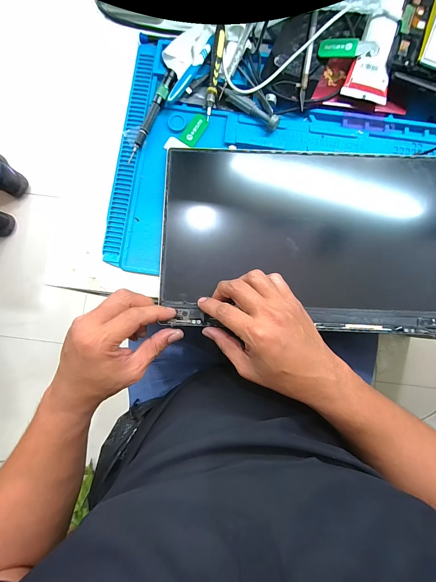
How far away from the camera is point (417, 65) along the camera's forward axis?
31.3 centimetres

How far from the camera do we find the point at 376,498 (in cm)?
20.9

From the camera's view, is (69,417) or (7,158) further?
(7,158)

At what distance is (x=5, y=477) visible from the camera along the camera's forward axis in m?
0.274

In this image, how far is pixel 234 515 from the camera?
0.629ft

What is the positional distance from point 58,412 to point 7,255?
3.646 ft

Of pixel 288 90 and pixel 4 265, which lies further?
pixel 4 265

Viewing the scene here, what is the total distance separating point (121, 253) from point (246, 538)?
301 millimetres

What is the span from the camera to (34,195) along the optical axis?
1.111 metres

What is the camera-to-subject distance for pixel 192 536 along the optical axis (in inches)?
7.08

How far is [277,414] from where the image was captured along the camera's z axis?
0.292 metres

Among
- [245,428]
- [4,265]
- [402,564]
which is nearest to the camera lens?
[402,564]

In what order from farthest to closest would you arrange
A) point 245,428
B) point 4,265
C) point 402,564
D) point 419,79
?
1. point 4,265
2. point 419,79
3. point 245,428
4. point 402,564

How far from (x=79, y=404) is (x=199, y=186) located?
0.824 m

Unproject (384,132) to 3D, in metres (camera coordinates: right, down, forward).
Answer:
(0.227, -0.215, 0.350)

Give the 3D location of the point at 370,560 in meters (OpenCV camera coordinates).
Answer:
(0.097, 0.171, 0.163)

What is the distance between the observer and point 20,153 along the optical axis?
115.5 cm

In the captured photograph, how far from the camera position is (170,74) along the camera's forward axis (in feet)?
1.111

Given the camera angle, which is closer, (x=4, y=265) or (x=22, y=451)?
(x=22, y=451)

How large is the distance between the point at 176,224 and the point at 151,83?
0.663 m

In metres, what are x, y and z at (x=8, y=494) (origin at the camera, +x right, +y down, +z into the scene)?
(-0.217, 0.211, 0.267)

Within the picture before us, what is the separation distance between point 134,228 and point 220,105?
0.204m

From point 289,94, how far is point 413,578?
1.532 feet
